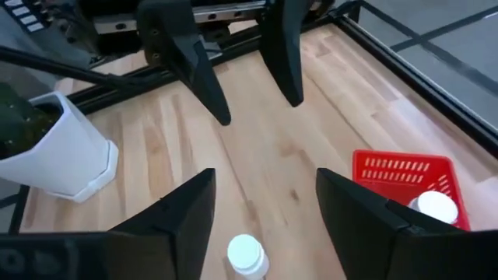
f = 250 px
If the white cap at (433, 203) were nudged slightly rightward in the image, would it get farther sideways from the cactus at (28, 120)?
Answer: Yes
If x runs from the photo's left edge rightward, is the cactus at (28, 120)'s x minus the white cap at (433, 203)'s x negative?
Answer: Yes
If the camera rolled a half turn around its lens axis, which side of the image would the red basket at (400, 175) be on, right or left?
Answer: Left
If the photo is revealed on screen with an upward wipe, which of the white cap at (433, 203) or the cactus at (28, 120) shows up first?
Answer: The white cap
